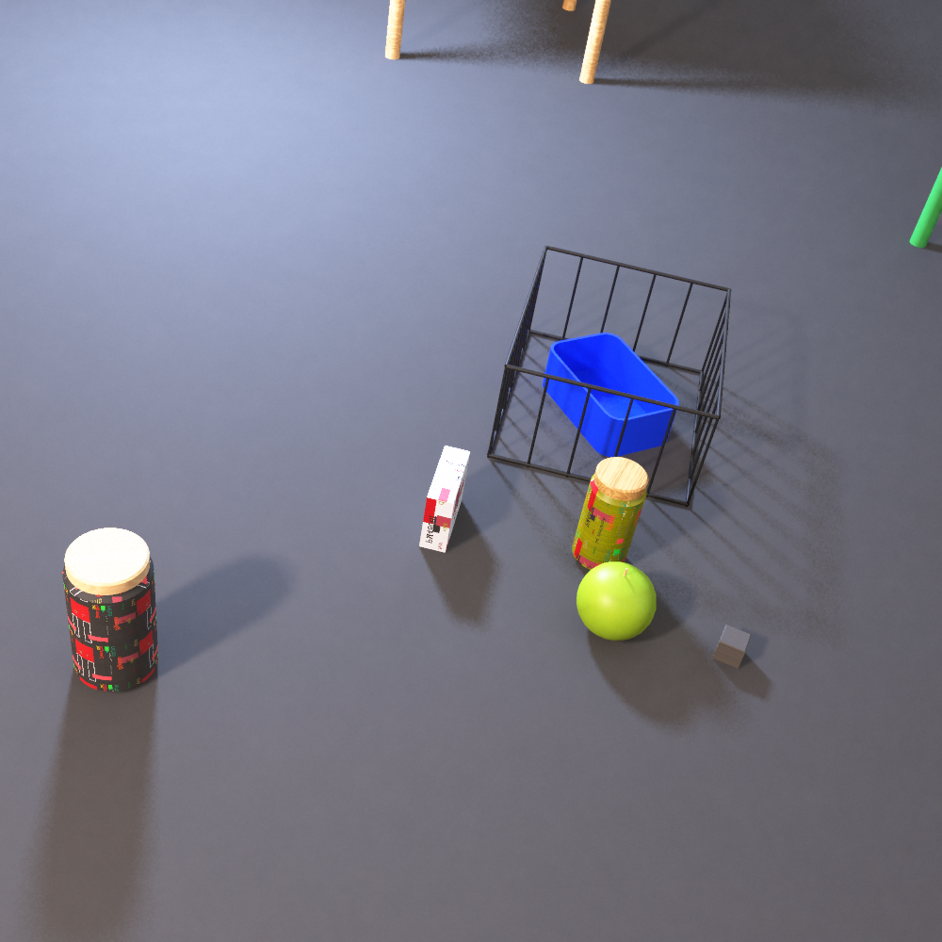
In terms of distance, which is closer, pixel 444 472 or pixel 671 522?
pixel 444 472

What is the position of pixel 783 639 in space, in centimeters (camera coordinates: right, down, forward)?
(33.4, 18.0, 127.4)

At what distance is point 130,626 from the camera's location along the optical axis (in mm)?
1049

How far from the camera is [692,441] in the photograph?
150.3 centimetres

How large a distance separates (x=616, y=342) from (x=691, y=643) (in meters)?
0.470

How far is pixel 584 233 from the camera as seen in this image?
1872mm

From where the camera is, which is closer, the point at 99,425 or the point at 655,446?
the point at 99,425

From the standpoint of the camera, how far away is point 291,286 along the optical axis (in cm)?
164.5

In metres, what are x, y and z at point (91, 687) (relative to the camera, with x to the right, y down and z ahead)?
(-0.349, 0.199, 1.096)

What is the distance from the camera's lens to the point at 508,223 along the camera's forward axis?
1861 mm

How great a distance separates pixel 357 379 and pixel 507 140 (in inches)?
29.90

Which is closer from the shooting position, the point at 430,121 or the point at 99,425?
the point at 99,425

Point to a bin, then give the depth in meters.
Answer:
(614, 373), 1.582 meters

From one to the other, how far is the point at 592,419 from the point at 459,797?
55.2 centimetres

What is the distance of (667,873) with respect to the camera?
41.06 inches

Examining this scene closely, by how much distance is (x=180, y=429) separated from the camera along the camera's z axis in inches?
54.78

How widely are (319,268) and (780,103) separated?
116.8 cm

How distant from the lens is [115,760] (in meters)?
1.050
